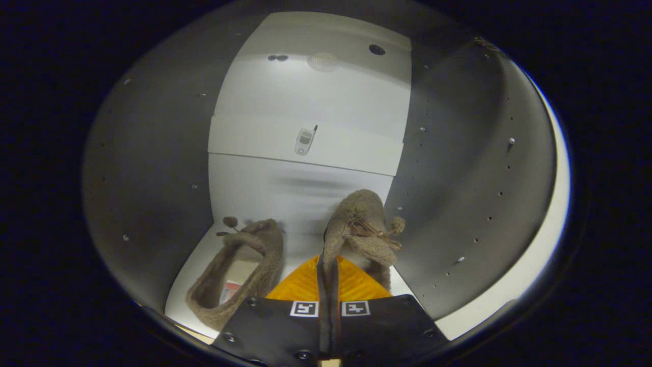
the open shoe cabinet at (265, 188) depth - 27.1 cm
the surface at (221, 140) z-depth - 22.2 cm
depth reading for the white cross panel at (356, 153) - 27.6 cm
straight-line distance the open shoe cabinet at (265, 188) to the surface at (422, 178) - 25.7 cm
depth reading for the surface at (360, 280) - 9.9 cm
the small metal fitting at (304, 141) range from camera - 25.3 cm
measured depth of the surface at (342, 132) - 25.9 cm
